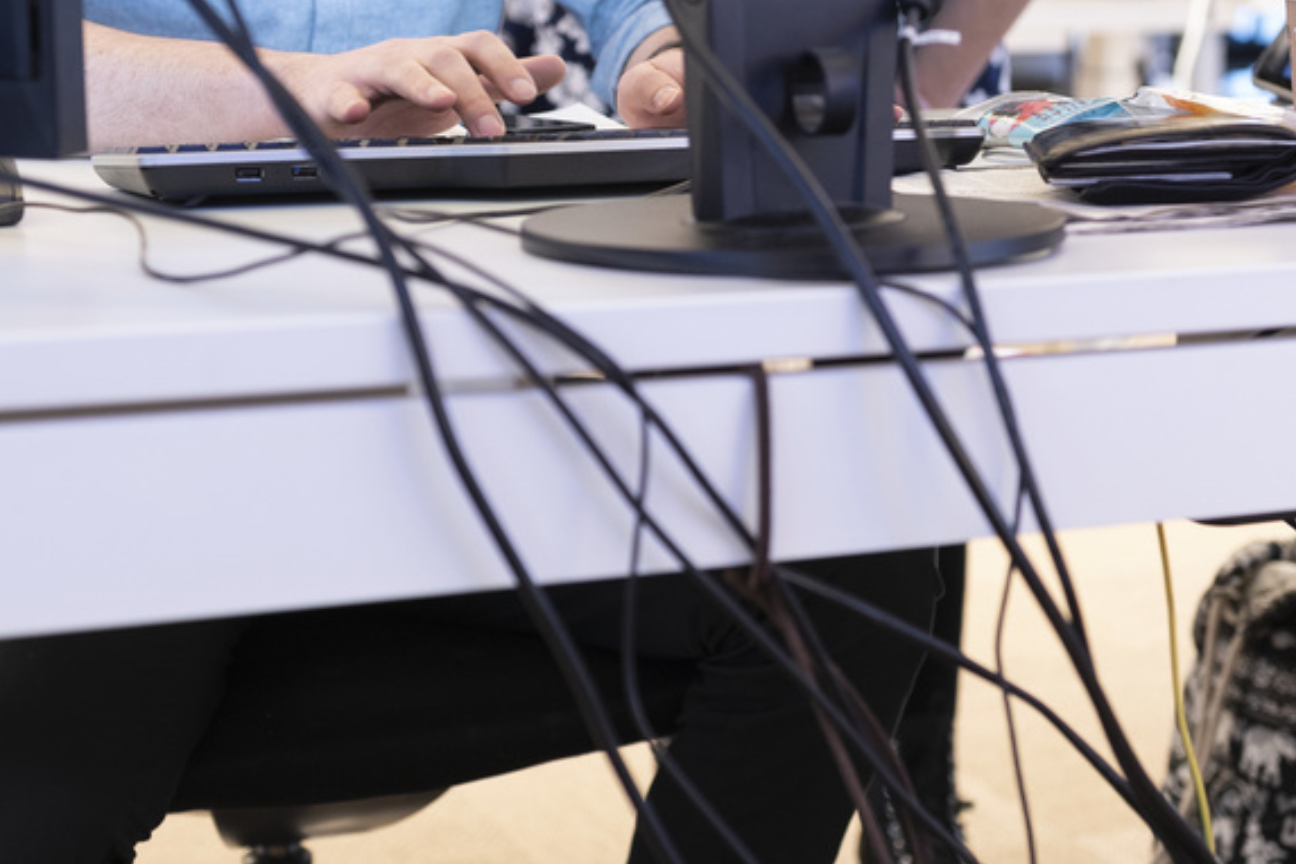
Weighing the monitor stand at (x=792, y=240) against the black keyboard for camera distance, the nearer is the monitor stand.
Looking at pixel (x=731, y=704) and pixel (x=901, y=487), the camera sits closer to pixel (x=901, y=487).
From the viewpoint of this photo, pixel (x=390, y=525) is 4ft away.
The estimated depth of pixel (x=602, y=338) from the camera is 4ft.
